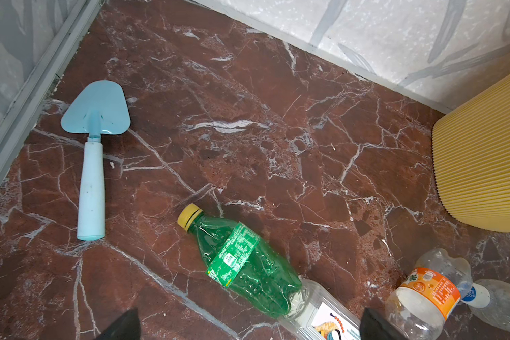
Moving the center of a region of interest from the green bottle near <241, 259> over to the blue trowel, is the horizontal move to the right or left? Left
Does the blue trowel lie within pixel columns 0 to width / 2? Yes
